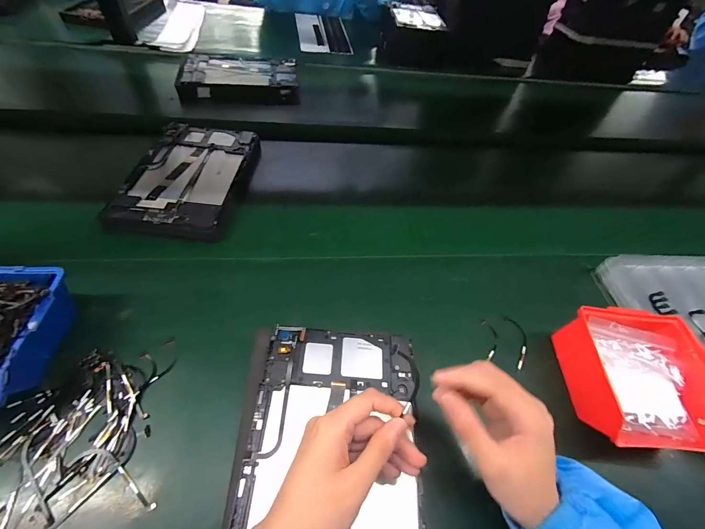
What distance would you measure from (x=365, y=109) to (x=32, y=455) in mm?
993

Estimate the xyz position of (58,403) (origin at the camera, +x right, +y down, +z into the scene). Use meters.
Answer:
(-0.282, 0.133, 0.305)

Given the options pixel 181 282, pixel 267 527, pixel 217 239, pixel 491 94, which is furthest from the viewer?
pixel 491 94

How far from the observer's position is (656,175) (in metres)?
1.282

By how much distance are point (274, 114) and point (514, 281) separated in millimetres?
645

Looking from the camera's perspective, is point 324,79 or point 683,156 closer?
point 324,79

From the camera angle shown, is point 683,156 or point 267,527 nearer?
point 267,527

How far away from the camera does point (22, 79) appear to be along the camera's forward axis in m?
0.976

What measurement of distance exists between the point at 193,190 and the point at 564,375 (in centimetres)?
54.9

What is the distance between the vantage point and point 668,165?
1.224 metres

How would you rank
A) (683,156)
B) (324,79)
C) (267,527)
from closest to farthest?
(267,527) → (324,79) → (683,156)

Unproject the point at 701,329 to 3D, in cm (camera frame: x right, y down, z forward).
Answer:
(43.3, 8.0, 39.4)

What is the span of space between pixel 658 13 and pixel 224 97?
3.783 feet

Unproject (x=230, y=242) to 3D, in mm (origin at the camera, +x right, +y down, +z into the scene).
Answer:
(-164, -30, 426)

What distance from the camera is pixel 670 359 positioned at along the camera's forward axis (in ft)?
1.146

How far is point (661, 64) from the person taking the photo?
116.3 centimetres

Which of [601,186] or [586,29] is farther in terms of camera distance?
[601,186]

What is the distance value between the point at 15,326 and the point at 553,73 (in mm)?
1415

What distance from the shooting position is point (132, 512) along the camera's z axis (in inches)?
10.44

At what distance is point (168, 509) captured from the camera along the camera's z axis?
0.906 ft

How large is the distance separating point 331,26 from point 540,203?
3.231 feet

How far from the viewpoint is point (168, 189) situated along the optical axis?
0.472 m

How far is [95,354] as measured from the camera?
0.332 metres
